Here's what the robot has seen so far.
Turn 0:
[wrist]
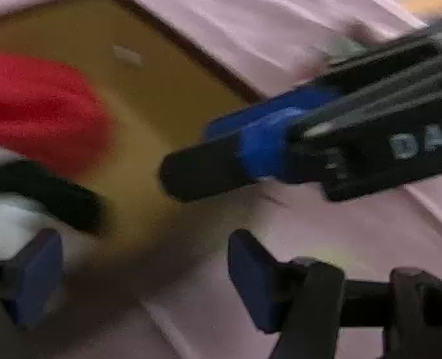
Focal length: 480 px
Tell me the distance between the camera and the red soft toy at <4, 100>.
That's 26.3 cm.

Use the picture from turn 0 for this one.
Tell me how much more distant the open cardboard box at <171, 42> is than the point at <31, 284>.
21.6 cm behind.

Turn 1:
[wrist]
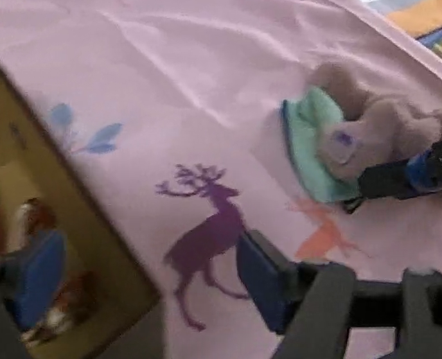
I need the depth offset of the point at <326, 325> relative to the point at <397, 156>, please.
Around -24.3 cm, I think.

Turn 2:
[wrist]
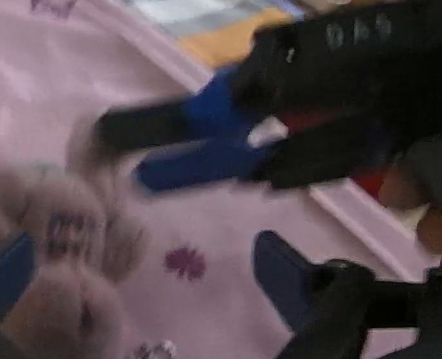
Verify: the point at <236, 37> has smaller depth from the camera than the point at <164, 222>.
No.

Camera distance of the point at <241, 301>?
That's 28.3 cm.

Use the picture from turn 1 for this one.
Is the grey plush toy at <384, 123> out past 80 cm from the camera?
No.

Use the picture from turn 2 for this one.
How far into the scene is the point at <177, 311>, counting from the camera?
Roughly 26.5 cm.

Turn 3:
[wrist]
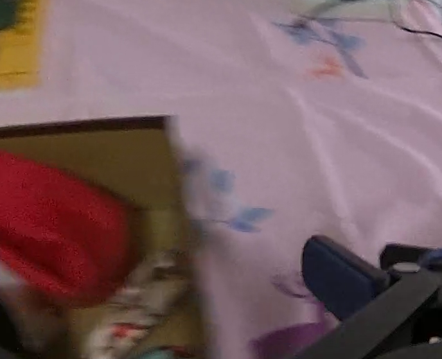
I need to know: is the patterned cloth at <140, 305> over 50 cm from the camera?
No.

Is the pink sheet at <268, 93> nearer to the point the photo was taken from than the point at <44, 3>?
Yes.

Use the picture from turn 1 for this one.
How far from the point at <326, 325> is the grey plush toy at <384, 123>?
Best guess: 26.9 cm.

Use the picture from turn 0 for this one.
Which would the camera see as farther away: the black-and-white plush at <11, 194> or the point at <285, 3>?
That's the point at <285, 3>.

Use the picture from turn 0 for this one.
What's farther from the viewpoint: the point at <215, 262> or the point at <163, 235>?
I'd go with the point at <215, 262>.

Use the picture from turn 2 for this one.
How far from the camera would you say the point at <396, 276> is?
Approximately 34.2 cm.

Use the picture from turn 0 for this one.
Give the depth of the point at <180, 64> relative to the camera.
It's 31.9 cm away.

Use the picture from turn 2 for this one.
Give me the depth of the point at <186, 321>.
It's about 26.3 cm away.

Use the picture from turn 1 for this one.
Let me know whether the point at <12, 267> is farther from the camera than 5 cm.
Yes.

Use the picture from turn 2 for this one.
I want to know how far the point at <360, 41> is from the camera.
Depth: 12.3 cm.

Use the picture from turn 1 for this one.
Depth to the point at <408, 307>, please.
8.1 cm, roughly.

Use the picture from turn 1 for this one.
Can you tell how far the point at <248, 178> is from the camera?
Estimated at 35.9 cm.

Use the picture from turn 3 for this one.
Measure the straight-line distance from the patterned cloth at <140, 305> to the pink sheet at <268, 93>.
Around 29.1 cm, point to point.

